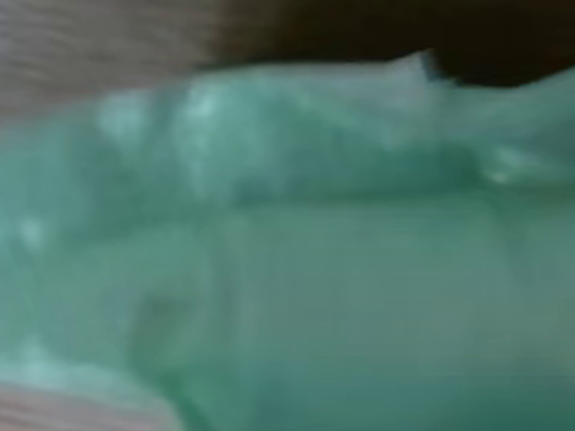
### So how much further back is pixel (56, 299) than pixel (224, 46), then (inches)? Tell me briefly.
About 1.0 inches further away.

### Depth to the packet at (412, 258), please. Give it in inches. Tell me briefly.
3.3 inches, roughly.

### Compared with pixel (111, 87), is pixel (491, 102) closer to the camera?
Yes.

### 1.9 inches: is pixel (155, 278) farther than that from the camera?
Yes.

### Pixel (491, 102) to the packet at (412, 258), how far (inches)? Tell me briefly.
Around 0.8 inches, point to point.

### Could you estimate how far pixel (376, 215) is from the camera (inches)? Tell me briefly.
Approximately 3.3 inches.

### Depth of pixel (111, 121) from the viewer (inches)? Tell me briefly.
It's 3.8 inches away.

